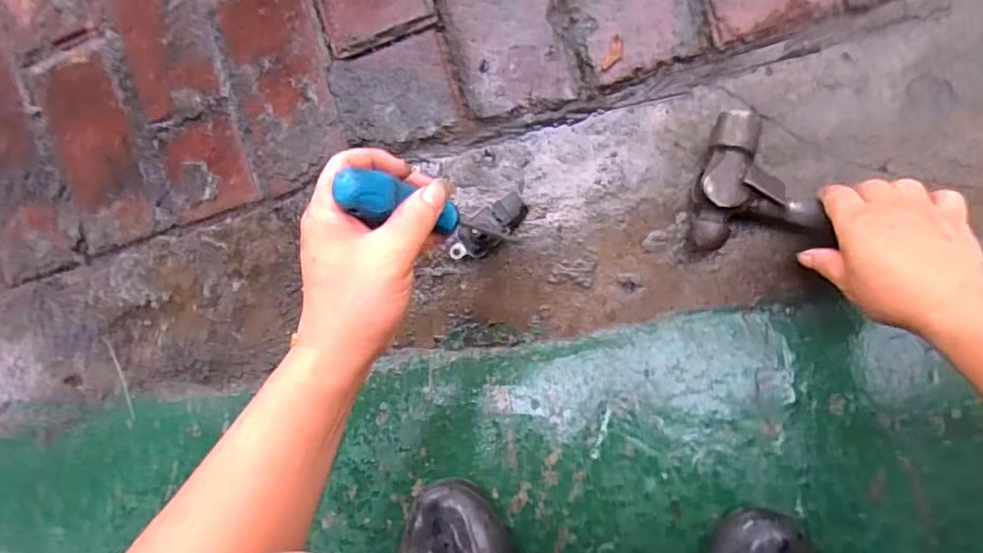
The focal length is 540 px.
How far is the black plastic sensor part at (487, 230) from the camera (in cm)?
52.5
